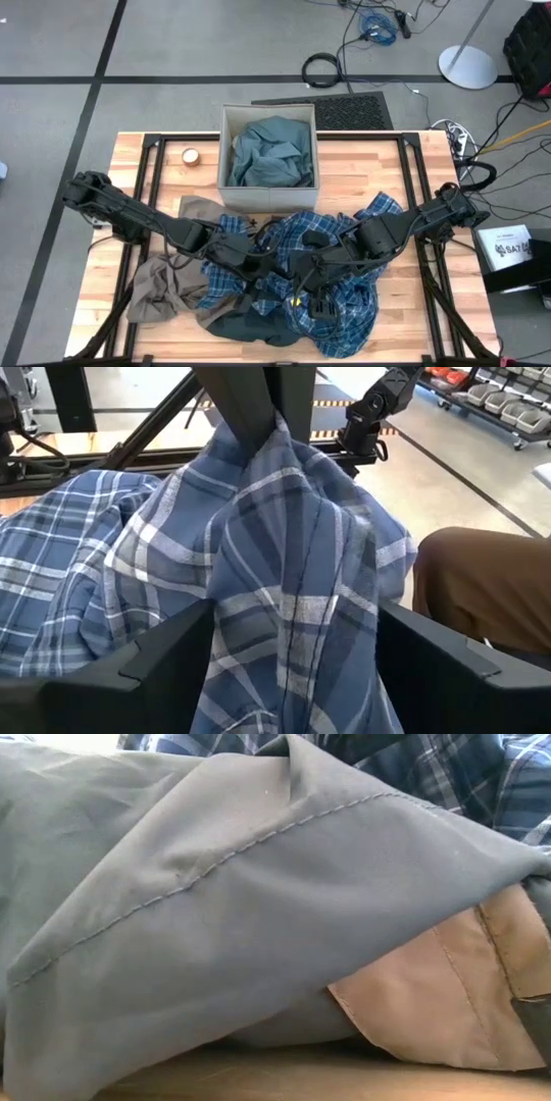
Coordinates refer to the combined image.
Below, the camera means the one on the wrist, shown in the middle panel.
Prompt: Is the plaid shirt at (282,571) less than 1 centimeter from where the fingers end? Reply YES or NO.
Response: NO.

